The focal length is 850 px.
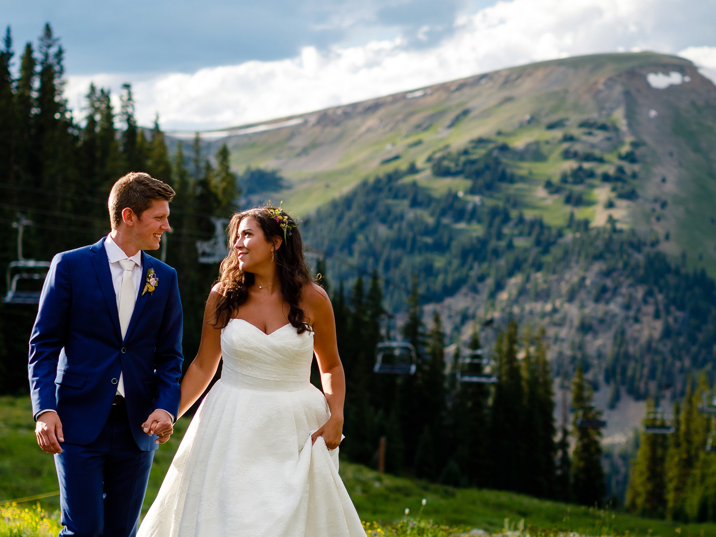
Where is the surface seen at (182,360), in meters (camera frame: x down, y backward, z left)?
(0.62, -5.70, 1.16)

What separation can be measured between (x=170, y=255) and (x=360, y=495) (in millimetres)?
32080

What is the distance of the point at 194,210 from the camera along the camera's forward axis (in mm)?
62219

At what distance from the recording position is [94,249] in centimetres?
552

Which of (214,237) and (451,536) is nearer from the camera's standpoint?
(451,536)

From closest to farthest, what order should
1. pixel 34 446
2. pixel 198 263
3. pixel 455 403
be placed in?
1. pixel 34 446
2. pixel 198 263
3. pixel 455 403

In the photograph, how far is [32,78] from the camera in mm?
74529

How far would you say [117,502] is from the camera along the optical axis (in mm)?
5316

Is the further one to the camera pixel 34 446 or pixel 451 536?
pixel 34 446

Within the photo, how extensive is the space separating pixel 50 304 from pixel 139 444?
3.31 feet

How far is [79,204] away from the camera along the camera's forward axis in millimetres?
64505

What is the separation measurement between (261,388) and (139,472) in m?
0.92

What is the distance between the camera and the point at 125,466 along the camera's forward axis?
210 inches

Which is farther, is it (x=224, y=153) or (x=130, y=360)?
(x=224, y=153)

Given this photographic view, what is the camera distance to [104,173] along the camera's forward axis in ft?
210

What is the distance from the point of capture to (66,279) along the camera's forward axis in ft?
17.6

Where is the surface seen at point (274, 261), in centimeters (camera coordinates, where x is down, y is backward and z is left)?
(-4, -581, 56)

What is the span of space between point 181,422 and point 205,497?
36483mm

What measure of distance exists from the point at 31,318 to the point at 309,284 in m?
59.6

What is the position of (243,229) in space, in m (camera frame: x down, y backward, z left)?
(-0.25, -5.73, 0.76)

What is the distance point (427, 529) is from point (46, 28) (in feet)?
251

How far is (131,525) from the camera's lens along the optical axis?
5.37m

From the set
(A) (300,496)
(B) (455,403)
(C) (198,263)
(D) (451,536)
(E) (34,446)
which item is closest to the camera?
(A) (300,496)
